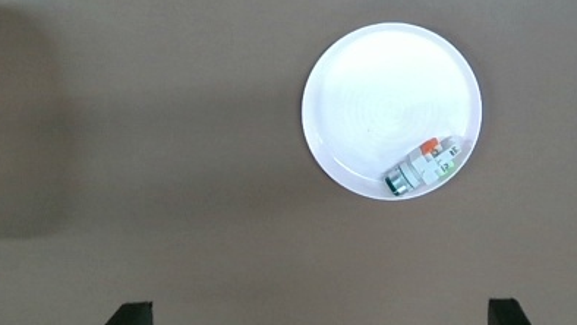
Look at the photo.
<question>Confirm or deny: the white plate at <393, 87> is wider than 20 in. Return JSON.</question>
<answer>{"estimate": false}</answer>
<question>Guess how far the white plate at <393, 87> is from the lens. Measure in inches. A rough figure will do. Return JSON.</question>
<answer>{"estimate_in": 23}</answer>
